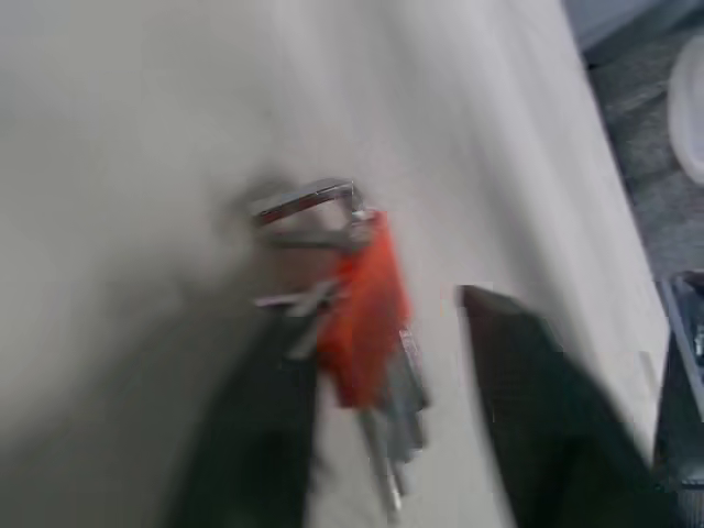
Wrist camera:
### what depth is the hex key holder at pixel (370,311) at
97 millimetres

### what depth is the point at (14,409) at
62 millimetres

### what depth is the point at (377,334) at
100 millimetres

